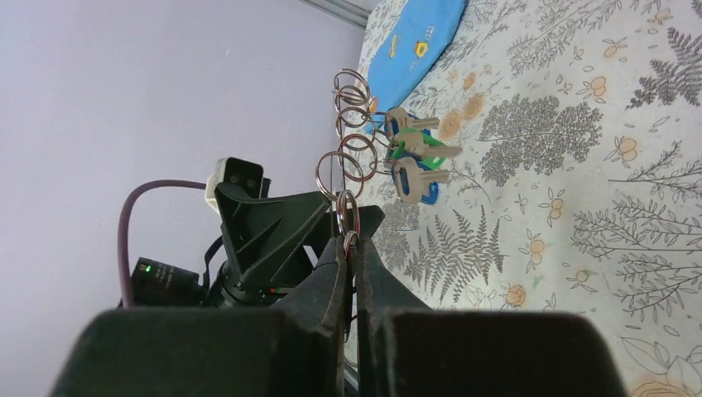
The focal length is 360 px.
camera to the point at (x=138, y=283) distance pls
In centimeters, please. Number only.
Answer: 28.3
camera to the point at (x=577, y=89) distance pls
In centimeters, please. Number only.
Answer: 28.5
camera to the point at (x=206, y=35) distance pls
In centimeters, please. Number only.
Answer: 72.0
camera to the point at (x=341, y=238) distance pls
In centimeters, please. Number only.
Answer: 14.3
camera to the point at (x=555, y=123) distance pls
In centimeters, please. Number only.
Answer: 29.7
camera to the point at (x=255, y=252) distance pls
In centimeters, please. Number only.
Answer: 25.6
